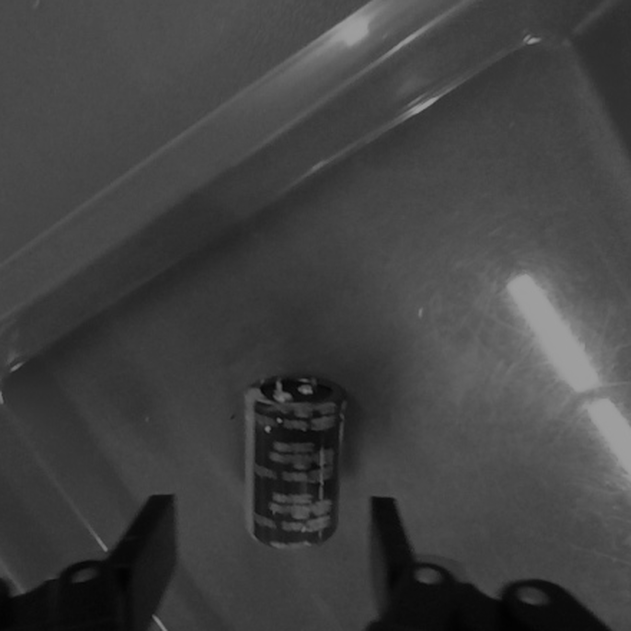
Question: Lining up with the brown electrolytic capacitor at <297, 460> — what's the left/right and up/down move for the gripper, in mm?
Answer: 8 to the right; 28 up

